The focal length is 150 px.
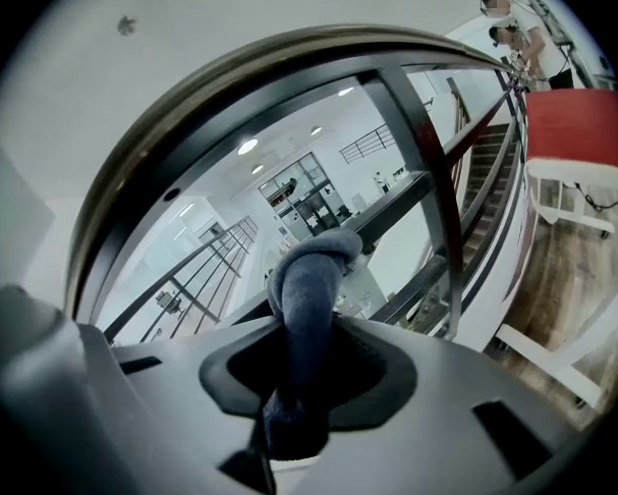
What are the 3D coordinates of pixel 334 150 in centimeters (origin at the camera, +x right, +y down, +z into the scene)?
(147.7, -554.4, 783.6)

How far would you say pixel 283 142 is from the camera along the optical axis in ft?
18.622

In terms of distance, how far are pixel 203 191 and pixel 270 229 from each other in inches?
182.09

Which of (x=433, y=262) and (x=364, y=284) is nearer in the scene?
(x=433, y=262)

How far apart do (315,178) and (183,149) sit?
9.341 m

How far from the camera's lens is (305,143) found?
7019 mm

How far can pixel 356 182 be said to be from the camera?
8527 mm

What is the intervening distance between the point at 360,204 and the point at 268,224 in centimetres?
563.0

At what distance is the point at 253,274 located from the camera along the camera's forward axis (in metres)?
2.979

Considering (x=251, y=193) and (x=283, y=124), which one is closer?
(x=283, y=124)

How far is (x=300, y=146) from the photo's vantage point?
6951mm

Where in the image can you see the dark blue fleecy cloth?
(311, 290)

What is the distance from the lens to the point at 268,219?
815.5 cm

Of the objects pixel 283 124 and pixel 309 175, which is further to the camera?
pixel 309 175

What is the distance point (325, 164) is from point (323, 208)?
8.439 ft

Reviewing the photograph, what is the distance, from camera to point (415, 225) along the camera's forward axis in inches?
89.80

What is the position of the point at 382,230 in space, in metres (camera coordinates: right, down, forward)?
(0.108, -0.024, 0.215)

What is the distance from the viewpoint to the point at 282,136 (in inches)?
219.88
